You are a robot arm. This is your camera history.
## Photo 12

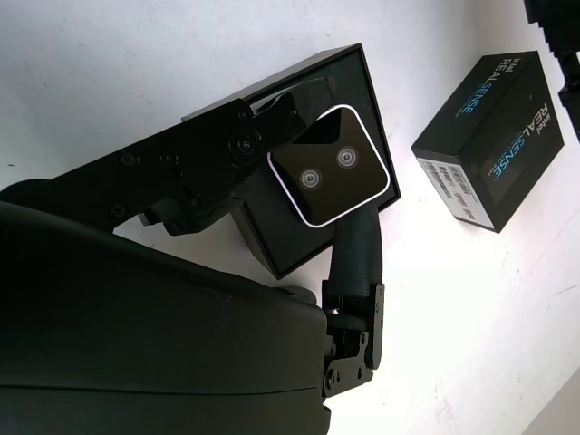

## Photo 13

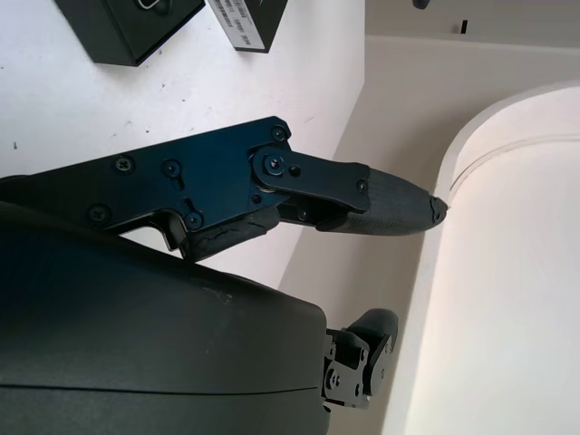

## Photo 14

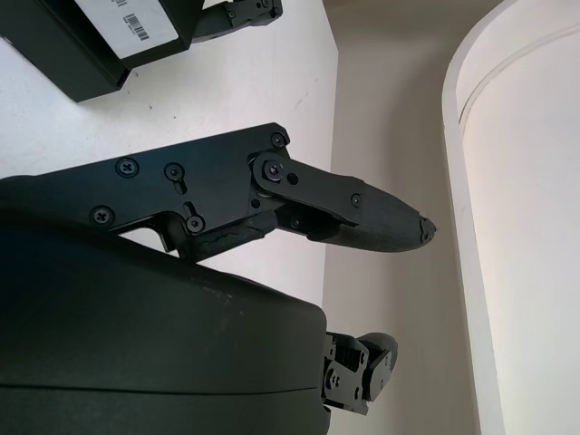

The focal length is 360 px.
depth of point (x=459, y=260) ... 24.3 in
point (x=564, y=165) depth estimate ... 28.5 in
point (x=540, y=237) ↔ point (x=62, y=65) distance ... 30.9 in
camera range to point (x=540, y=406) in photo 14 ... 23.1 in
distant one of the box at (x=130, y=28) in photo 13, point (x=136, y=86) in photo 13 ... point (x=136, y=86) in photo 13
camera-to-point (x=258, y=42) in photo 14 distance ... 19.1 in
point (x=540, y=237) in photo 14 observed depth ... 26.9 in
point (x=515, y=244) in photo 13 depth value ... 30.6 in
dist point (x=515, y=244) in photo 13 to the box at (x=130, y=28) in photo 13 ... 32.6 in
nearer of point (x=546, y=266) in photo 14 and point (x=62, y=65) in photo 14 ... point (x=62, y=65) in photo 14
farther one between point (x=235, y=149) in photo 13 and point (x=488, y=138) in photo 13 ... point (x=488, y=138) in photo 13
